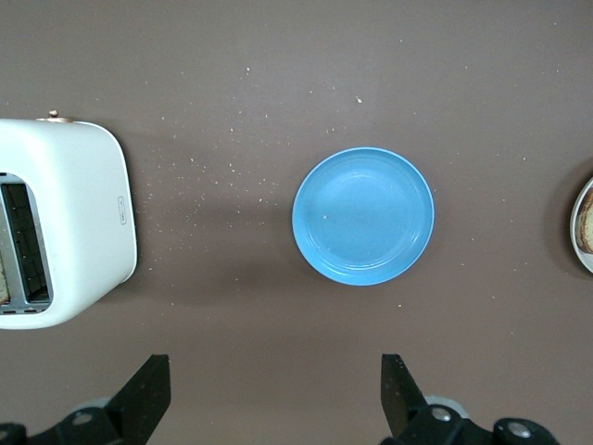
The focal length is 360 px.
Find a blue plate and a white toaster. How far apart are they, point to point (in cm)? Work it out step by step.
Blue plate: pixel (362, 216), depth ≈ 51.9 cm
White toaster: pixel (83, 222), depth ≈ 39.2 cm
Gap in the image plane ≈ 32.9 cm
Depth gap = 51.9 − 39.2 = 12.7 cm
Straight-line distance = √(gap in the image plane² + depth gap²) = √(32.9² + 12.7²) = 35.3 cm
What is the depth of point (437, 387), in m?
0.594
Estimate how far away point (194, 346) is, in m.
0.573
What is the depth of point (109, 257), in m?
0.444
